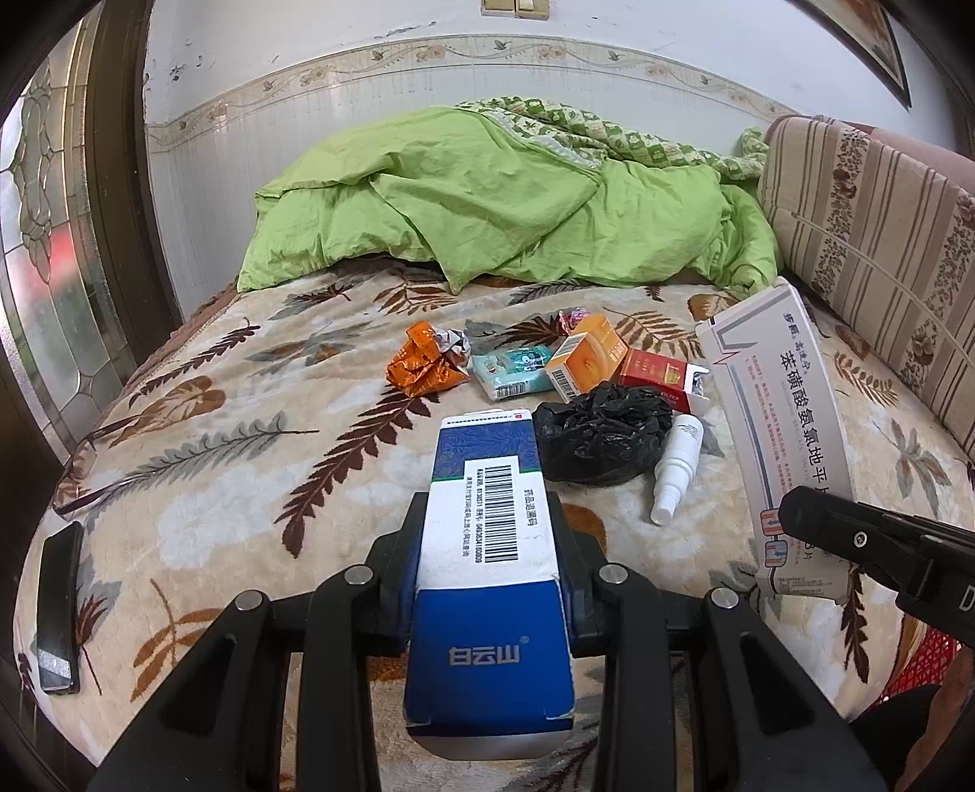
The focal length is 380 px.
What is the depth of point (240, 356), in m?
0.410
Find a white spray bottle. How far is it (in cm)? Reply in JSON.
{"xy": [674, 466], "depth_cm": 22.4}
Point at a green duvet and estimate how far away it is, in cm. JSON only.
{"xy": [488, 201], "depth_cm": 51.4}
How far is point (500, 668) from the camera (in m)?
0.062
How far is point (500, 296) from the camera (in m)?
0.523
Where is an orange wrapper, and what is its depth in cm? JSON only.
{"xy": [424, 366], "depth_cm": 31.3}
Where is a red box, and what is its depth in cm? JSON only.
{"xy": [662, 375], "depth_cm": 32.7}
